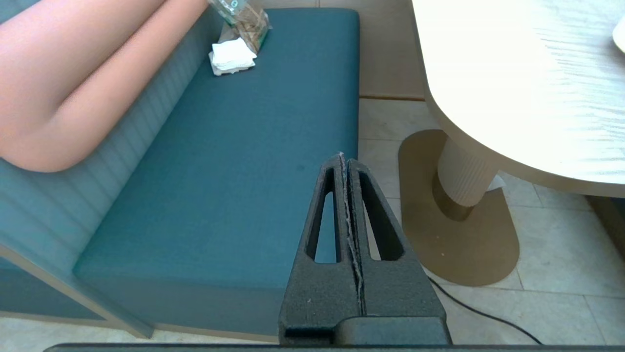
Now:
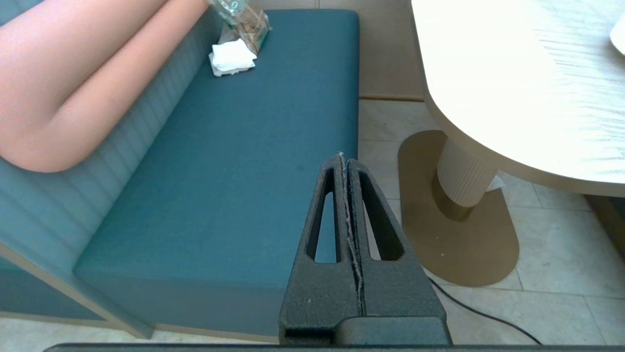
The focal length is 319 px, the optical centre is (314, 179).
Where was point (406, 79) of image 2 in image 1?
[406, 78]
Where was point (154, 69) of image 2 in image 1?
[153, 68]
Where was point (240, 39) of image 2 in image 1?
[240, 38]
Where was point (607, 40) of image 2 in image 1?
[609, 39]
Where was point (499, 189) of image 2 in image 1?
[499, 189]
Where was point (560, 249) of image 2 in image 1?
[560, 249]
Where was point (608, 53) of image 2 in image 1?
[610, 52]
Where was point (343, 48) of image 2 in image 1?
[344, 47]
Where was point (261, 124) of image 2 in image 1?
[261, 123]
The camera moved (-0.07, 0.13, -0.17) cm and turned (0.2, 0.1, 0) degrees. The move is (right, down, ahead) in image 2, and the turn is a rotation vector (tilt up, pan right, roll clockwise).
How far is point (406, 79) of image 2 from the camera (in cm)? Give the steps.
In image 1: (406, 78)
Lens distortion: small
Corrected for the turn = (406, 78) rotated by (-0.2, -0.1, 0) degrees = (405, 79)
Disparity in x = 405 - 406 = -1 px, too small to triangulate
Estimated depth ≈ 156.2 cm
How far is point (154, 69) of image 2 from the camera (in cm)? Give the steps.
In image 1: (153, 68)
Lens distortion: small
Corrected for the turn = (153, 68) rotated by (-0.2, -0.1, 0) degrees = (152, 69)
Disparity in x = 152 - 154 = -2 px, too small to triangulate
Estimated depth ≈ 73.2 cm
